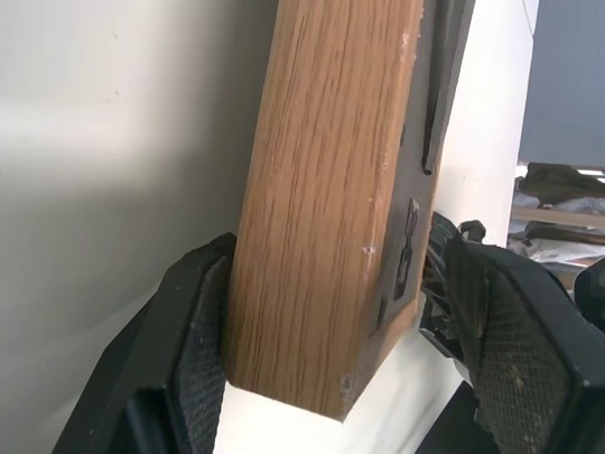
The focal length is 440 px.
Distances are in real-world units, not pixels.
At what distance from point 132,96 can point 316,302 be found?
0.05m

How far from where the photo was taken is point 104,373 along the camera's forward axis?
0.06 metres

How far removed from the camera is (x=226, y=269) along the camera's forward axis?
0.278 feet

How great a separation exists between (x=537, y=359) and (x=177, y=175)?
0.246 ft

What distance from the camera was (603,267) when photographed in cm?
19.4

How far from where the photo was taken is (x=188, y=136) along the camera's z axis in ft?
0.32

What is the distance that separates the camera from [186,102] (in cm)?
9.4

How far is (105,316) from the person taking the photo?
8.6 cm

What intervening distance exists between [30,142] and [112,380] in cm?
4.1

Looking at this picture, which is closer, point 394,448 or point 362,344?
point 362,344

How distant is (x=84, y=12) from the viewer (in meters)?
0.07

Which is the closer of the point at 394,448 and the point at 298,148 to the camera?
the point at 298,148

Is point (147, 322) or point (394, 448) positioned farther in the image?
point (394, 448)

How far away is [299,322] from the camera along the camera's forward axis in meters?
0.08

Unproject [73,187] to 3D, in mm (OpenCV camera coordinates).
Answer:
(-41, -7, 78)

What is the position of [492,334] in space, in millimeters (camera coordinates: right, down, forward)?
(35, 20, 81)

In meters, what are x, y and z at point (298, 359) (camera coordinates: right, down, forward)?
(-0.001, 0.024, 0.081)

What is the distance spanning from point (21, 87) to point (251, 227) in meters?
0.04

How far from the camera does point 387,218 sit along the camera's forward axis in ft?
0.26

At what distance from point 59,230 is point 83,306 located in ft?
0.05

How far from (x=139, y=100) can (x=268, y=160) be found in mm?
29
